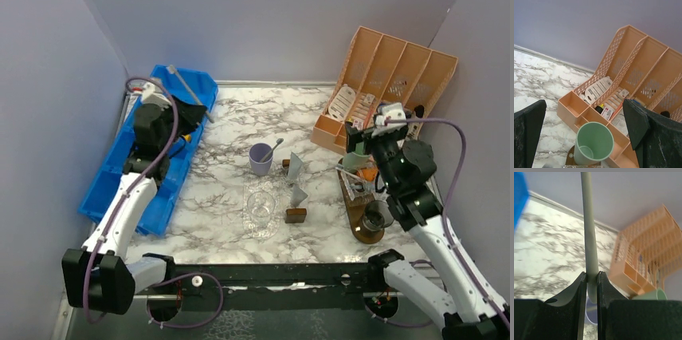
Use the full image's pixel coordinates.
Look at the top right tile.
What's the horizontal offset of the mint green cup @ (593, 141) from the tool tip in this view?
right 1.7 cm
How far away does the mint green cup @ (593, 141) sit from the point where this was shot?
38.3 cm
